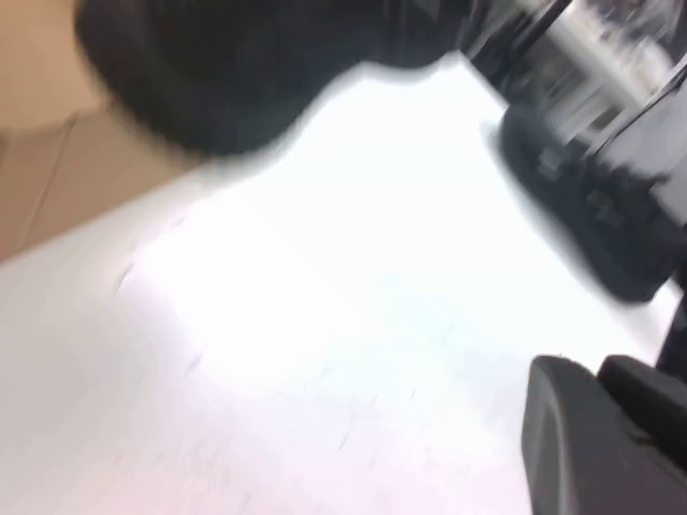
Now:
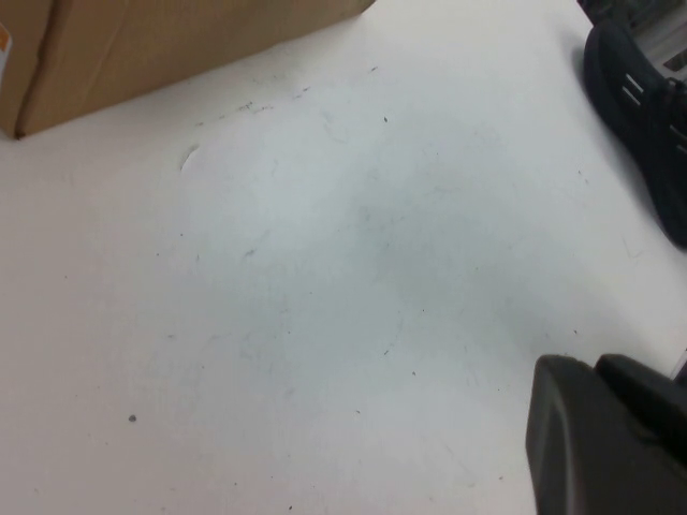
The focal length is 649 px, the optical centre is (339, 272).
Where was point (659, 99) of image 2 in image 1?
[575, 173]
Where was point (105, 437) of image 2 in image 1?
out of view
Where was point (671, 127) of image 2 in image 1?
[588, 198]
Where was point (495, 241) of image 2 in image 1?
[436, 327]
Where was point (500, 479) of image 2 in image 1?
out of view
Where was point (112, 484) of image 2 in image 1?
out of view
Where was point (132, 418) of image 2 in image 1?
out of view
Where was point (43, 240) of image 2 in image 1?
out of view
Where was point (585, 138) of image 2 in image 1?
[510, 217]
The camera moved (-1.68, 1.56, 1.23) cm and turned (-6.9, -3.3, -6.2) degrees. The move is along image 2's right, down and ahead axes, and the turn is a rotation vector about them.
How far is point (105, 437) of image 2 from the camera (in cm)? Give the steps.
Same point in image 1: out of view, so can't triangulate
Depth by eye ≈ 31.5 cm
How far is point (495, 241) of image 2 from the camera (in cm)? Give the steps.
Same point in image 1: (436, 327)
Lens distortion: small
Corrected for the turn = (436, 327) rotated by (6.9, 3.3, 6.2) degrees = (472, 261)
Parallax in x = 472 − 495 = -23 px
Pixels from centre = 472 − 339 = 133 px
Depth = (focal length × move right − pixels from centre × move ahead) / parallax = (649 × (-1.68) − 133 × 1.23) / (-23) = (-1090.32 − 163.59) / (-23) = -1253.91 / (-23) = 54.5 cm
